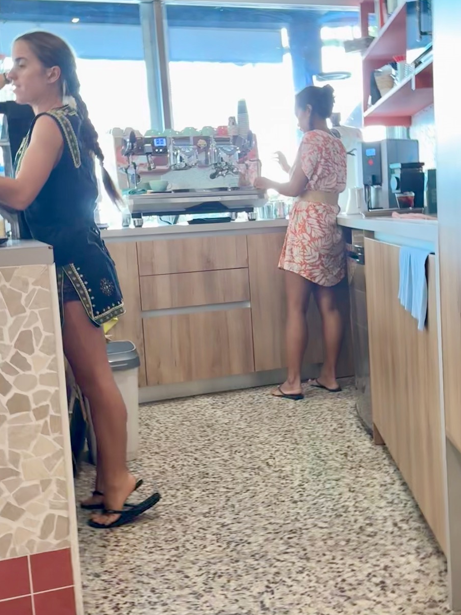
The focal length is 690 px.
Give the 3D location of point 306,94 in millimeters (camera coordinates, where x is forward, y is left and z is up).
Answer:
(3244, -358, 1005)

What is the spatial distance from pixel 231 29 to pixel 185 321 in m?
1.91

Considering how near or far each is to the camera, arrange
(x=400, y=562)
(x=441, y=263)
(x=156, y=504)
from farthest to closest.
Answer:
(x=156, y=504) → (x=400, y=562) → (x=441, y=263)

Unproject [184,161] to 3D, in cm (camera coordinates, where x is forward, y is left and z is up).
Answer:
(355, 23, 75)

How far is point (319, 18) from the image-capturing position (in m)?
4.21

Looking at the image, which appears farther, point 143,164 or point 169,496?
point 143,164

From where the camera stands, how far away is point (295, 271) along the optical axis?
10.8 feet

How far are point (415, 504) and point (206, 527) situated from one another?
622 millimetres

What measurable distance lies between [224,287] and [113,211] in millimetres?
921

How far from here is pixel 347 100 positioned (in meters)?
4.20

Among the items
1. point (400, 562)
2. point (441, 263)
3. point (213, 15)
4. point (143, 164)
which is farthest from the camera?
point (213, 15)

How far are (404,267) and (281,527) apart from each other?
816 mm

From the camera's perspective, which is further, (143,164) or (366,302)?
(143,164)

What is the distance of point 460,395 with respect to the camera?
1348 mm

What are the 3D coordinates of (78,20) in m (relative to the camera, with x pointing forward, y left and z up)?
(3.96, 0.86, 1.63)

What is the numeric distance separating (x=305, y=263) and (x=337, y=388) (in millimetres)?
648

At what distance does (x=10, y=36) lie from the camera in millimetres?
3844

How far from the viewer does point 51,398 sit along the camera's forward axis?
5.07ft

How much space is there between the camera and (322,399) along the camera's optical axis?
3.27 m

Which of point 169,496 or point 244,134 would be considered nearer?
point 169,496

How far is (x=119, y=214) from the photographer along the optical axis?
3839mm

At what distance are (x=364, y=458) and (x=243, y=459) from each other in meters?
0.44

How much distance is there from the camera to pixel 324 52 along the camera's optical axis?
4.25 m
